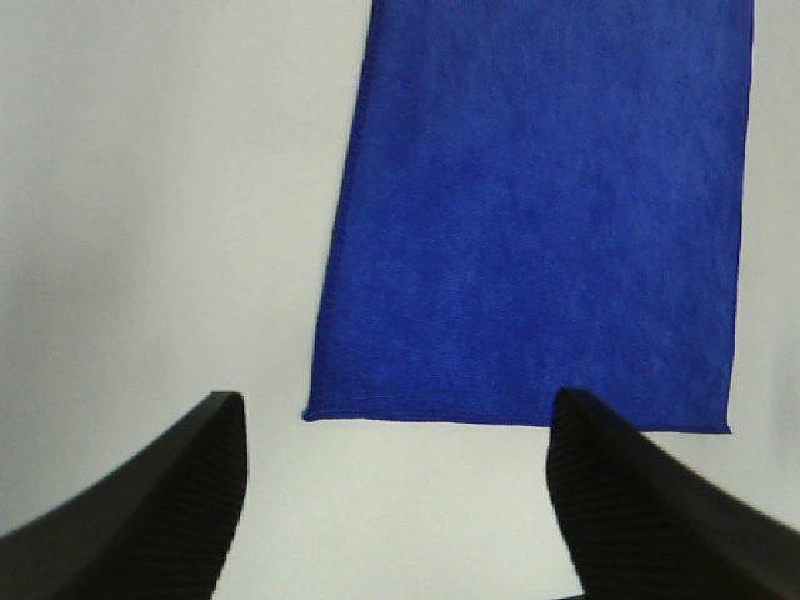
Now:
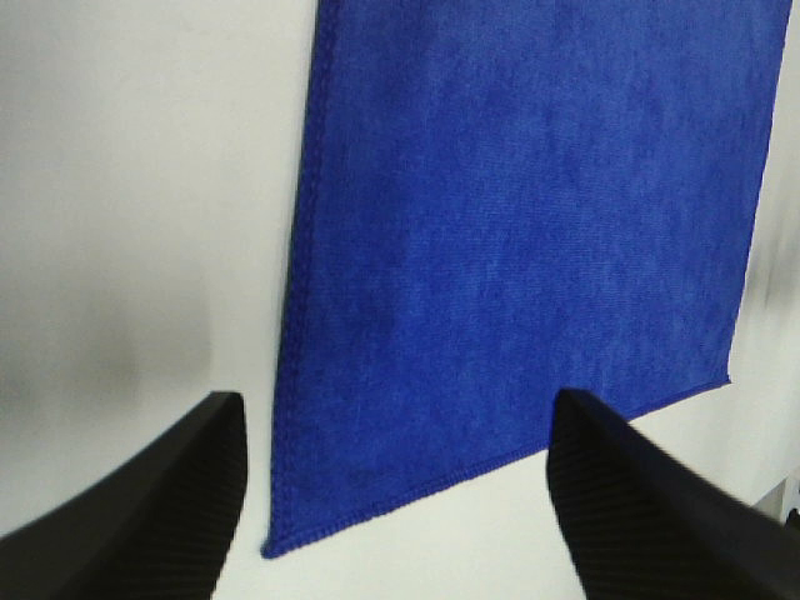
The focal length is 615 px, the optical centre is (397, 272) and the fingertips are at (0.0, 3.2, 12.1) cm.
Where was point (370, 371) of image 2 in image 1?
[379, 321]
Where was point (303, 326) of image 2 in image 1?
[336, 279]
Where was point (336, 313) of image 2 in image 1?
[358, 276]
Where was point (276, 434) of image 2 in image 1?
[317, 341]
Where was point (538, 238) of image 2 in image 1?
[507, 262]
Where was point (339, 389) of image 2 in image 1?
[357, 325]
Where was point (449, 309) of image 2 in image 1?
[437, 295]
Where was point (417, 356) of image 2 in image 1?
[413, 320]
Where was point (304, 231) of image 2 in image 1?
[340, 225]
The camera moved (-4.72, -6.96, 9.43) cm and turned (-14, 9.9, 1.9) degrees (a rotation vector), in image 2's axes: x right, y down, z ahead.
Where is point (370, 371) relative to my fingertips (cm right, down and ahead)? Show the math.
Same point in image 1: (379, 321)
Lens distortion: small
With the camera's turn undone = (379, 321) rotated by (14, -9.9, -1.9) degrees = (269, 171)
Shift in y = 171 - 371 = -200 px
Pixels from centre = 171 - 272 = -101 px
Depth = (focal length * move down - pixels from centre * move ahead) / shift = (615 * (-6.96) - (-101) * 9.43) / (-200) = (-4280.4 - (-952.43)) / (-200) = -3327.97 / (-200) = 16.6 cm
Right of the camera = (x - centre x) * depth / focal length = (370 - 397) * 16.6 / 615 = -0.7 cm
Down from the camera = (y - centre y) * depth / focal length = (371 - 272) * 16.6 / 615 = 2.7 cm
From the fingertips = (right, down, depth) - fingertips = (-0.7, 2.7, 16.6) - (0.0, 3.2, 12.1) = (-0.7, -0.5, 4.5) cm
Between the fingers? no
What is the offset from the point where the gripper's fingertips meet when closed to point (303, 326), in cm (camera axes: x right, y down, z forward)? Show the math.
Same point in image 1: (336, 279)
Lens distortion: small
With the camera's turn undone = (336, 279) rotated by (14, -9.9, -1.9) degrees = (220, 127)
Shift in y = 127 - 326 = -199 px
Pixels from centre = 127 - 272 = -145 px
Depth = (focal length * move down - pixels from centre * move ahead) / shift = (615 * (-6.96) - (-145) * 9.43) / (-199) = (-4280.4 - (-1367.35)) / (-199) = -2913.05 / (-199) = 14.6 cm
Right of the camera = (x - centre x) * depth / focal length = (303 - 397) * 14.6 / 615 = -2.2 cm
Down from the camera = (y - centre y) * depth / focal length = (326 - 272) * 14.6 / 615 = 1.3 cm
From the fingertips = (right, down, depth) - fingertips = (-2.2, 1.3, 14.6) - (0.0, 3.2, 12.1) = (-2.2, -1.9, 2.5) cm
Between the fingers? no
